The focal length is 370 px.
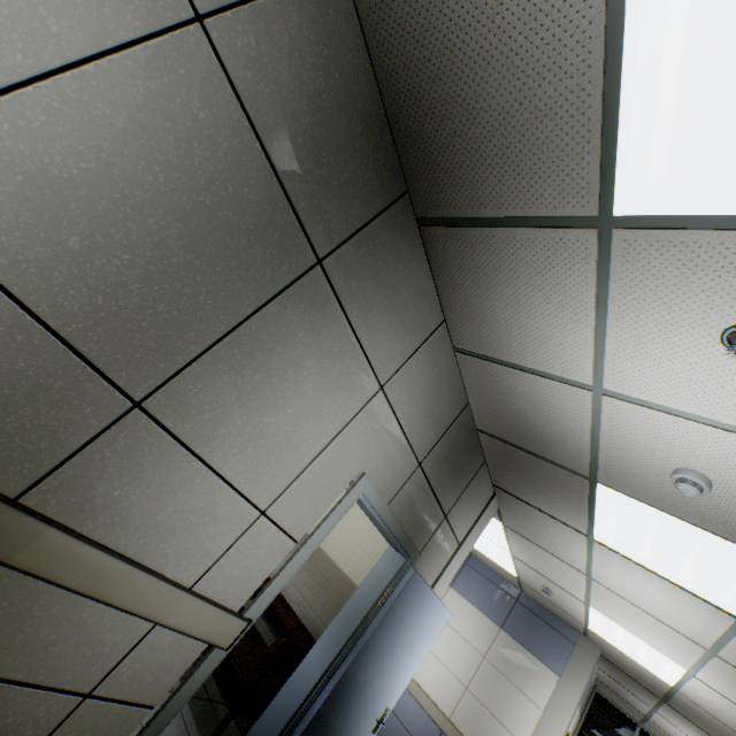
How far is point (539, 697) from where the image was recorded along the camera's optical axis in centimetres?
527

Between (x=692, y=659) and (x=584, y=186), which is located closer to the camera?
(x=584, y=186)

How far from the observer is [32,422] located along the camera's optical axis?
122cm

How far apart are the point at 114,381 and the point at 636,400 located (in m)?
2.44

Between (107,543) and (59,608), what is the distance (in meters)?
0.28

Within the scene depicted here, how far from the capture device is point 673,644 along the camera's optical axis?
12.0ft

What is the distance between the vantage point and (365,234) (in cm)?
193

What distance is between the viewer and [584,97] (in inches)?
48.8

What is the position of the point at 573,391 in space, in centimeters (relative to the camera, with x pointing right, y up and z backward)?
(124, -14, -221)

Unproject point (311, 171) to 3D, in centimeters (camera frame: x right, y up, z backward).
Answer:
(-25, 87, -164)

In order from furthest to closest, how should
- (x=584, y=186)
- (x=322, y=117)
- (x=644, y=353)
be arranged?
(x=644, y=353)
(x=322, y=117)
(x=584, y=186)

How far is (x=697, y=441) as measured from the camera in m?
1.86

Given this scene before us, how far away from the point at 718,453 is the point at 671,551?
1.28 meters

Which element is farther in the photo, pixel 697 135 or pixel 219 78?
pixel 219 78

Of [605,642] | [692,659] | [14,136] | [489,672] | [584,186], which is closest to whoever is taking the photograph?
[14,136]

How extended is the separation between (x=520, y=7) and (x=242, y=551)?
257cm

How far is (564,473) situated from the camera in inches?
114

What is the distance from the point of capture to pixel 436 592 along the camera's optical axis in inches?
149

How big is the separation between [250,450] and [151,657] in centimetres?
109

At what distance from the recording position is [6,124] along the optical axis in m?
1.01

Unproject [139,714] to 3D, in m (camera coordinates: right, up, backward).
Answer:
(-1.13, -1.72, -1.82)

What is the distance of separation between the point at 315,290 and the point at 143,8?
109cm

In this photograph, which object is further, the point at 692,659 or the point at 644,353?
the point at 692,659
